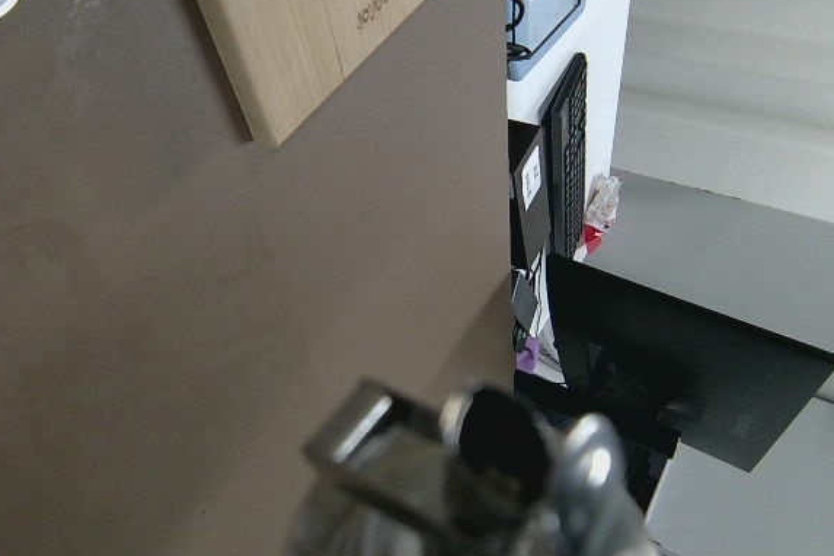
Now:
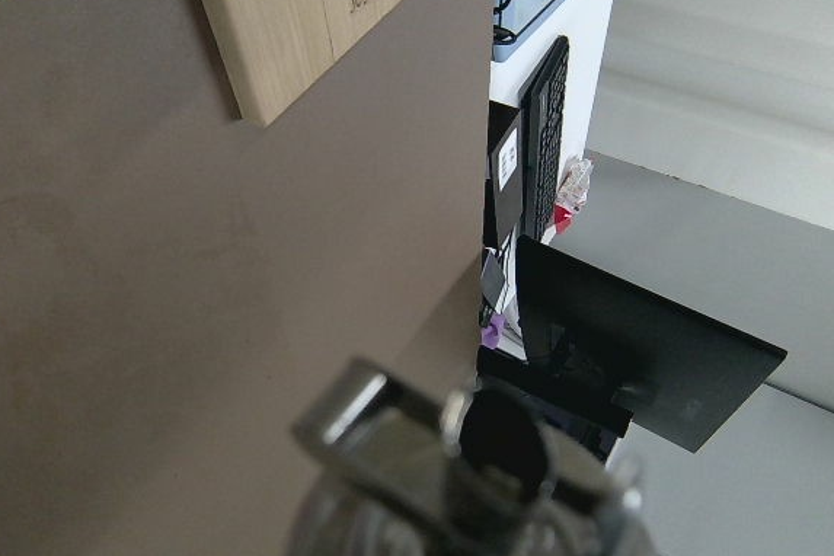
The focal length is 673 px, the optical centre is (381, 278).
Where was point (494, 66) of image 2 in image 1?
[511, 84]
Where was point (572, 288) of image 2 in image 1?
[607, 304]
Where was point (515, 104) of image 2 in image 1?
[536, 121]
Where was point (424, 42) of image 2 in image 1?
[436, 59]
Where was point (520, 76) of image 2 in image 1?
[539, 94]
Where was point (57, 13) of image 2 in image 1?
[58, 37]
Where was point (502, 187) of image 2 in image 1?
[528, 205]
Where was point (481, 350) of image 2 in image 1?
[516, 375]
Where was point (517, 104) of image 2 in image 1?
[537, 121]
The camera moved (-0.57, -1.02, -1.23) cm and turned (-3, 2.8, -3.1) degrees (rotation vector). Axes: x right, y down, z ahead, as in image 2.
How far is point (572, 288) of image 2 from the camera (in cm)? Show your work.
In image 1: (607, 304)
Lens distortion: small
With the camera's turn undone = (607, 304) rotated by (3, -2.8, 3.1) degrees = (570, 280)
Parallax in y = 280 - 288 = -8 px, too small to triangulate
Estimated depth: about 84.6 cm
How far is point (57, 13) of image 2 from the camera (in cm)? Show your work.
In image 1: (58, 37)
Lens distortion: small
With the camera's turn undone = (58, 37) rotated by (3, -2.8, 3.1) degrees = (24, -29)
Parallax in y = -29 - 13 = -42 px
Pixels from centre = -29 - 278 = -307 px
Depth = (focal length * move down - pixels from centre * move ahead) / parallax = (673 * (-1.02) - (-307) * (-1.23)) / (-42) = (-686.46 - 377.61) / (-42) = -1064.07 / (-42) = 25.3 cm
